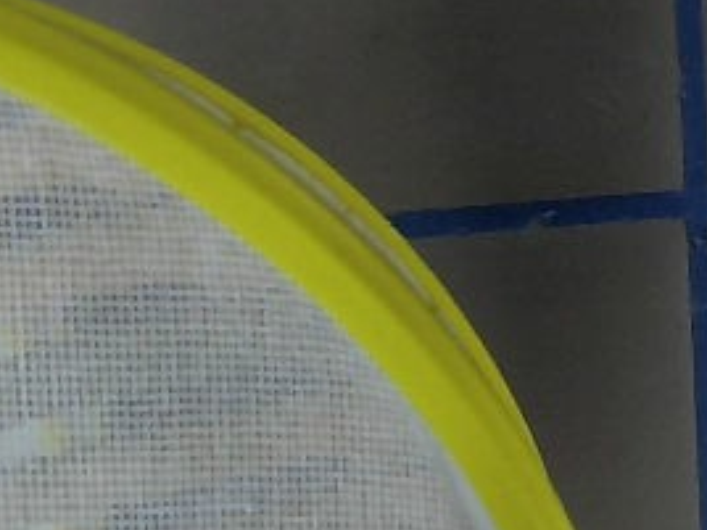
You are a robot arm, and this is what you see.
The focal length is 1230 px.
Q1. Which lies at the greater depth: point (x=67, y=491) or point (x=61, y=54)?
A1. Point (x=67, y=491), by depth.

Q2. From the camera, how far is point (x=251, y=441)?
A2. I'd estimate 15.7 centimeters.

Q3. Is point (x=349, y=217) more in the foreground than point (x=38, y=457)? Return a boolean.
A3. True

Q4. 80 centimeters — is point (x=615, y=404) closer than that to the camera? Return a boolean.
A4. True

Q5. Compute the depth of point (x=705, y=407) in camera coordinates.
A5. Estimated at 44.9 centimeters.

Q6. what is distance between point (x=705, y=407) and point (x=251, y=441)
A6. They're about 32.7 centimeters apart.

